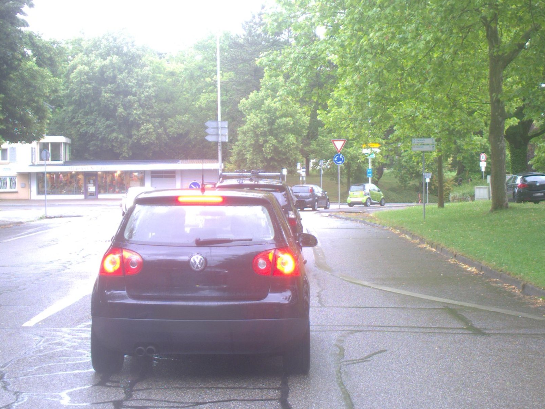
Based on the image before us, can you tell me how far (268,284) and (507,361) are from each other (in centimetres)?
286

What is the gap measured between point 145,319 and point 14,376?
1.31 meters

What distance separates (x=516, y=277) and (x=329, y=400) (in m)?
11.1

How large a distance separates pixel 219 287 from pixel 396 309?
618 cm

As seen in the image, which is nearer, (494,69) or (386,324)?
(386,324)

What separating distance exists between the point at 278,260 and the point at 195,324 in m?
0.77

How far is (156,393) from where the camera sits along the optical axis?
8.51 metres

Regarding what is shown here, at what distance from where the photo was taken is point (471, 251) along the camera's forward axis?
81.0 ft

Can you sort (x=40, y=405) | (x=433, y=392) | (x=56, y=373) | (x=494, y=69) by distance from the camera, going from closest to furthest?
(x=40, y=405) < (x=433, y=392) < (x=56, y=373) < (x=494, y=69)

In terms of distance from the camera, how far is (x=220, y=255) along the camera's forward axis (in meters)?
8.63

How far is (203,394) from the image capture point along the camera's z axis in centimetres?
853

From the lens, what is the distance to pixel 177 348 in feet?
28.0

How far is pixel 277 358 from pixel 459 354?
2.72 m

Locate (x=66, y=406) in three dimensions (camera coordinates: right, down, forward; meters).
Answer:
(-1.42, 1.39, 8.06)

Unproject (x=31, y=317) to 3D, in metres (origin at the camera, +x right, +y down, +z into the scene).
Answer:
(-2.74, 1.28, 13.27)

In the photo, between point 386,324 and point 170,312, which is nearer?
point 170,312

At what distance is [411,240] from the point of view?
32637 millimetres

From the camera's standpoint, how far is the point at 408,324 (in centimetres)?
1293

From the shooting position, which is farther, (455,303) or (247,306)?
(455,303)

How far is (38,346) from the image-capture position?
1090 centimetres

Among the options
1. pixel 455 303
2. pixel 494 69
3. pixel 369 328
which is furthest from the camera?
pixel 494 69

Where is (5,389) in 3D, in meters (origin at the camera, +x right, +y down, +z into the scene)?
(-1.99, 1.37, 8.67)

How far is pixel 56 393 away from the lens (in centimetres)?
852
